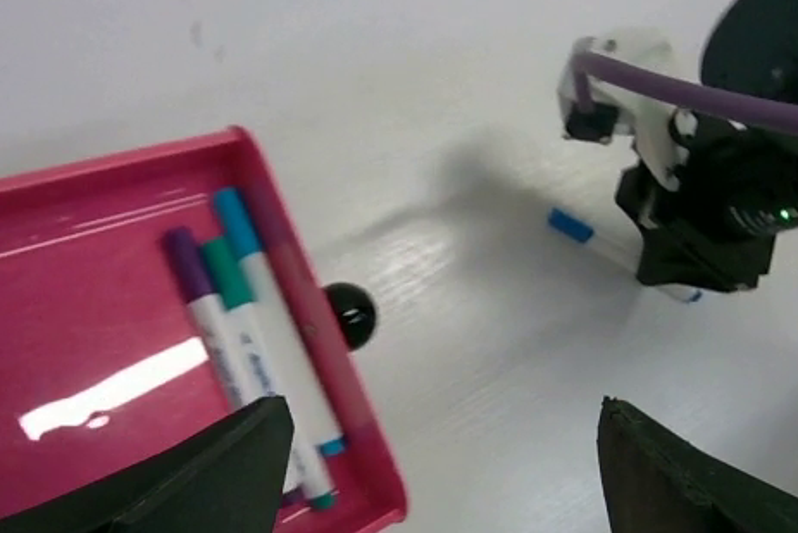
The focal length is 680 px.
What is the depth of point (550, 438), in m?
0.44
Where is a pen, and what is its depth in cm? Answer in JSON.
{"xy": [226, 273], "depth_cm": 27.7}
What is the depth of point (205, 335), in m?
0.27
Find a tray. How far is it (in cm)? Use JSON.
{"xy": [61, 368], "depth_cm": 24.8}
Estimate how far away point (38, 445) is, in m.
0.24
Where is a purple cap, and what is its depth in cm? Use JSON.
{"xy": [180, 244], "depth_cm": 27.1}
